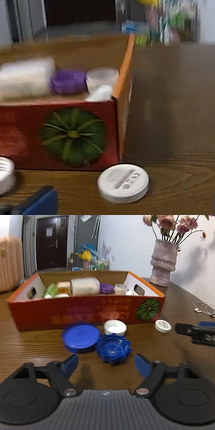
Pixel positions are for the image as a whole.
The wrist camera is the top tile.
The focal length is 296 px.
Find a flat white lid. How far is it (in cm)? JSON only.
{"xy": [124, 184], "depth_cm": 23.2}
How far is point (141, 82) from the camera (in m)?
0.443
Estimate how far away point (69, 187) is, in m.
0.245
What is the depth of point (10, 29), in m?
3.339
